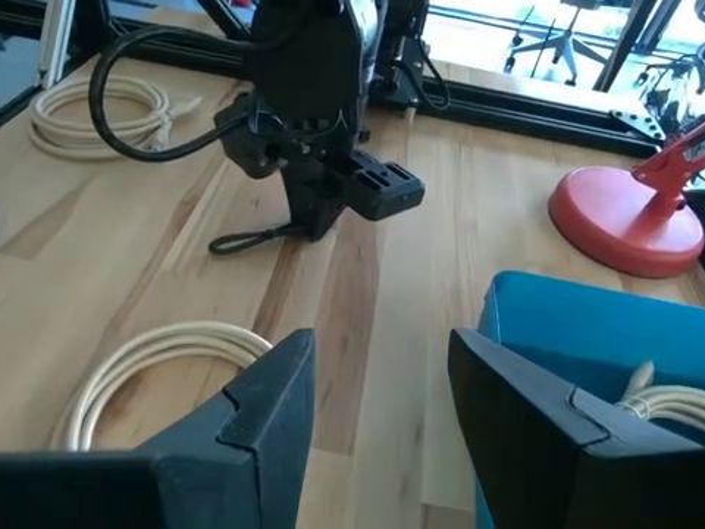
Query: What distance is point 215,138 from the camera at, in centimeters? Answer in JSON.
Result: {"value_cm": 31.6}
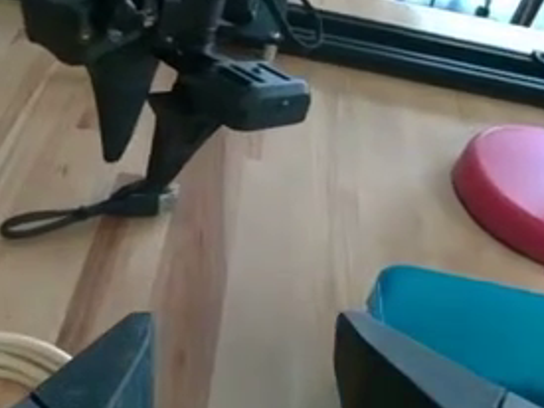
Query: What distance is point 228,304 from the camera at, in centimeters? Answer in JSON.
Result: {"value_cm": 39.0}
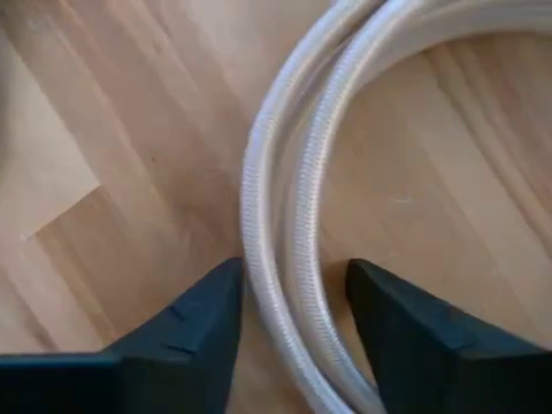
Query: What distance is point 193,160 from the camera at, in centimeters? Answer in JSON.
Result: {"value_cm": 11.6}
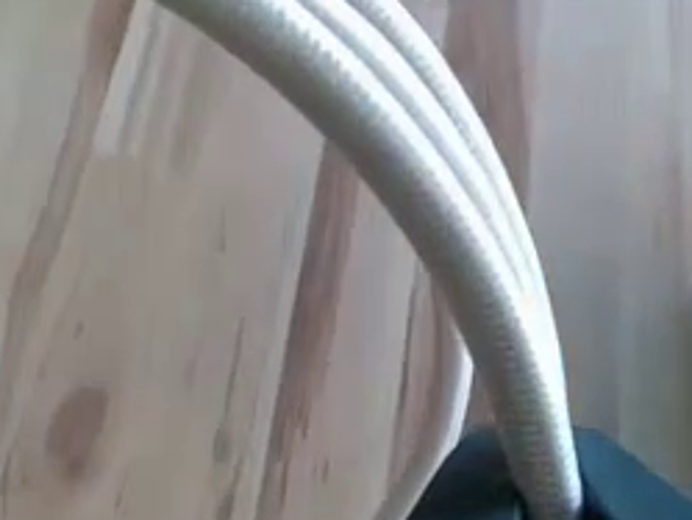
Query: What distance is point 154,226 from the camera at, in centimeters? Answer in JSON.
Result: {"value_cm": 36.0}
